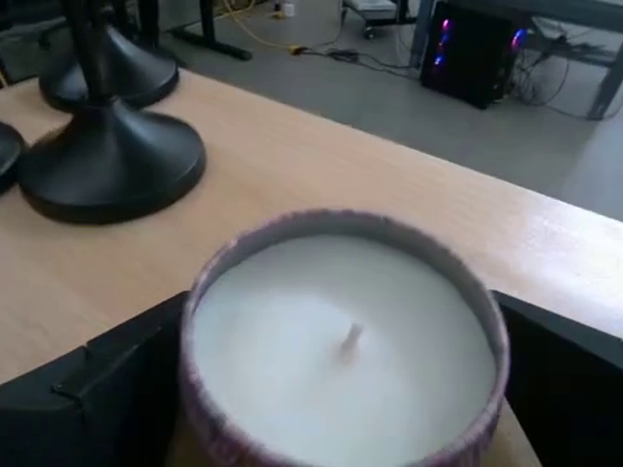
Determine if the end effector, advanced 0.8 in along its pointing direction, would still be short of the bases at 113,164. Yep
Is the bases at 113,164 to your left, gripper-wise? Yep
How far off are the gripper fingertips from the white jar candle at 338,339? 0.028 m
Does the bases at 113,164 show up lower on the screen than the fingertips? Nope
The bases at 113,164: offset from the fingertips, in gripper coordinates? Left by 0.080 m, then up by 0.027 m, then forward by 0.052 m
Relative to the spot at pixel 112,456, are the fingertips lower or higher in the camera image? Higher
